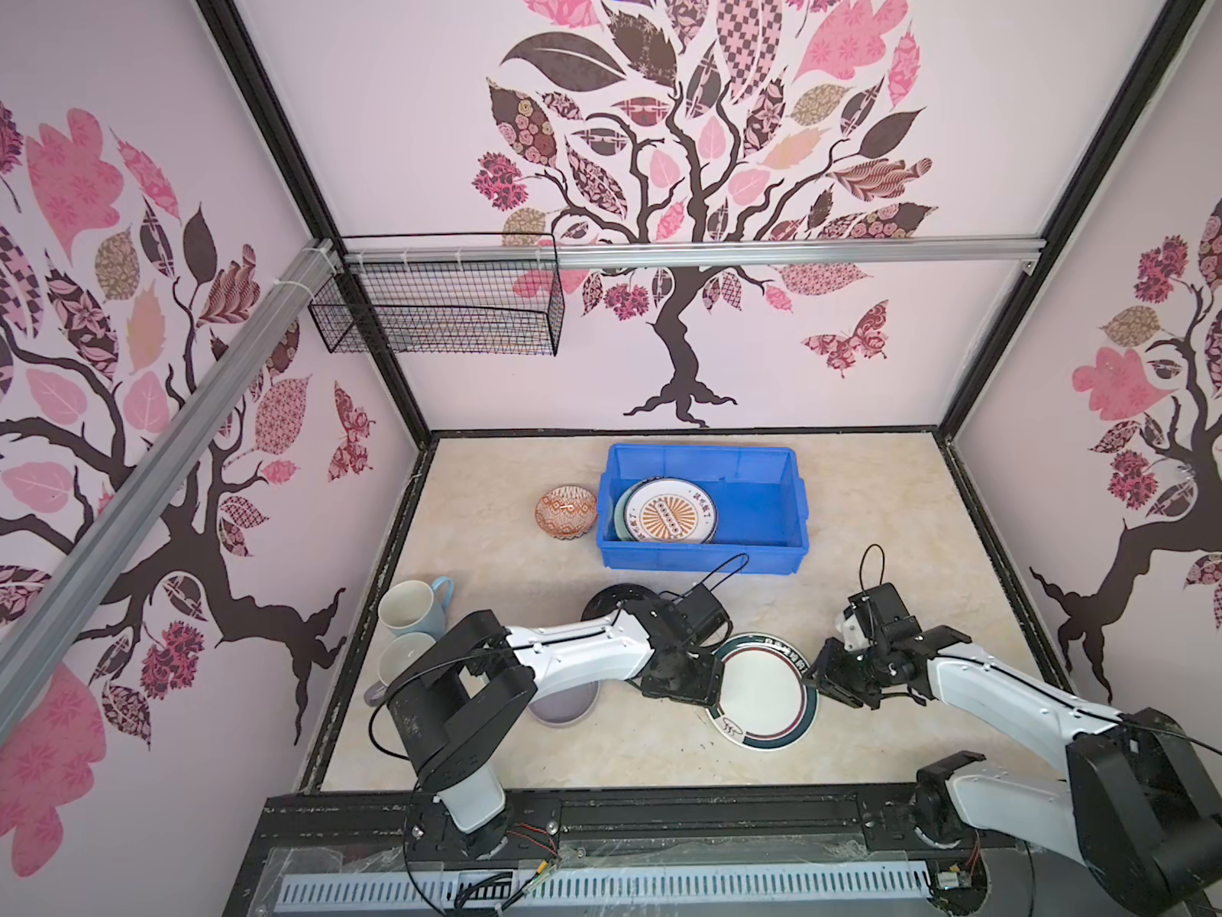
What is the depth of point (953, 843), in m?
0.731
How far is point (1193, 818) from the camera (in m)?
0.428
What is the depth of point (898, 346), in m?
1.148
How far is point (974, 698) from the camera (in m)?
0.572
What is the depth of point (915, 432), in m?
1.259
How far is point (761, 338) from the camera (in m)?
1.113
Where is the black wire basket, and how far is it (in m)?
(371, 307), 0.994 m
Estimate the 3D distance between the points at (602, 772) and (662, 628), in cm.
30.7
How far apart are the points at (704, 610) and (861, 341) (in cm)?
71.6
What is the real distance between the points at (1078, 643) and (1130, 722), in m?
0.547
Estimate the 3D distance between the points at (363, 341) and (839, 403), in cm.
97.7
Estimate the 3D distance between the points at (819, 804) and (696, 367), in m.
0.809
